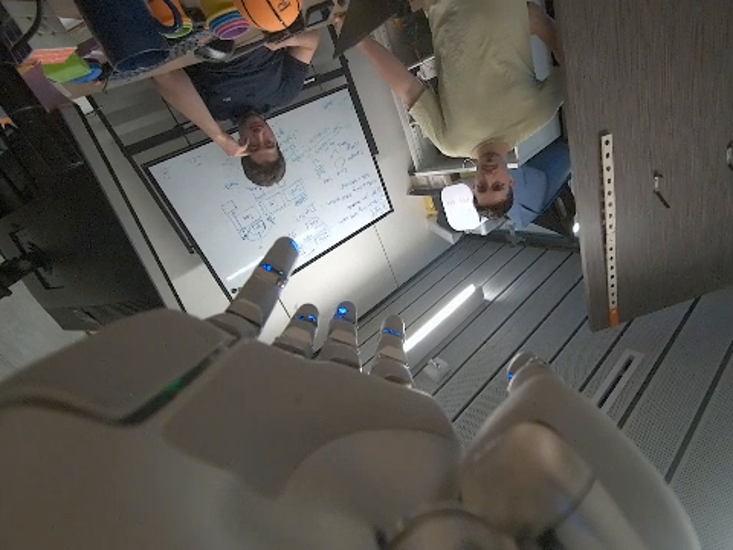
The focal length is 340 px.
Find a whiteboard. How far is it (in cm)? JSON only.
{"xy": [327, 200], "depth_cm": 211.5}
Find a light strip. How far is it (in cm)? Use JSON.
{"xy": [463, 297], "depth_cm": 229.4}
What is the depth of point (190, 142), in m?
1.692
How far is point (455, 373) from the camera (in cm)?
194.4
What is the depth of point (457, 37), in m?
1.253
